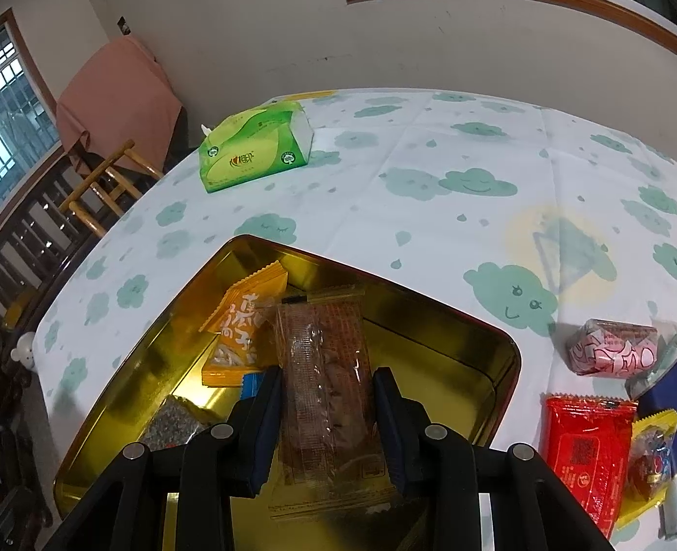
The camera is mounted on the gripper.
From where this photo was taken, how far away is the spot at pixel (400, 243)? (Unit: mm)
About 222mm
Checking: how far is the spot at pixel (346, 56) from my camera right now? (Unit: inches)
About 40.6in
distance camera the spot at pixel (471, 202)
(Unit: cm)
About 23.3cm
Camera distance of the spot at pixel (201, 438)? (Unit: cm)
About 6.6cm
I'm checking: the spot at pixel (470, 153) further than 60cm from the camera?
No
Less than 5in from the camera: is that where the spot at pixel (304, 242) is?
No
